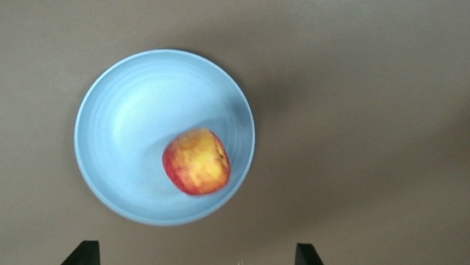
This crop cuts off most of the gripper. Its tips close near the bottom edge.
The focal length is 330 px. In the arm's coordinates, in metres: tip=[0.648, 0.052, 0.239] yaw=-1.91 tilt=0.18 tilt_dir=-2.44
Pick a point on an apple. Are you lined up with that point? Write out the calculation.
Apple: at (195, 162)
Spot straight below the gripper: (182, 168)
Error right in the image ≈ 0.013 m
Error up in the image ≈ 0.006 m
Image right, in the arm's axes = (cos(yaw), sin(yaw)) = (cos(-1.91), sin(-1.91)) = (-0.333, -0.943)
Image up, in the arm's axes = (-sin(yaw), cos(yaw)) = (0.943, -0.333)
Move = error right × image right + error up × image up = 0.013 × (-0.333, -0.943) + 0.006 × (0.943, -0.333) = (0.001, -0.014) m
Target = tip + move = (0.648, 0.052) + (0.001, -0.014) = (0.649, 0.038) m
Distance to move = √(0.001² + (-0.014)²) = 0.014 m
Lined up (within 0.02 m)? 0.014 < 0.02, so yes
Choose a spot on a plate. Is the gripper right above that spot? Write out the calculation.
Plate: at (115, 134)
Spot straight below the gripper: (182, 168)
Error right in the image ≈ -0.074 m
Error up in the image ≈ 0.028 m
Image right, in the arm's axes = (cos(yaw), sin(yaw)) = (cos(-1.91), sin(-1.91)) = (-0.333, -0.943)
Image up, in the arm's axes = (-sin(yaw), cos(yaw)) = (0.943, -0.333)
Move = error right × image right + error up × image up = -0.074 × (-0.333, -0.943) + 0.028 × (0.943, -0.333) = (0.051, 0.060) m
Target = tip + move = (0.648, 0.052) + (0.051, 0.060) = (0.699, 0.112) m
Distance to move = √(0.051² + 0.060²) = 0.079 m
Lined up (within 0.02 m)? 0.079 ≥ 0.02, so no
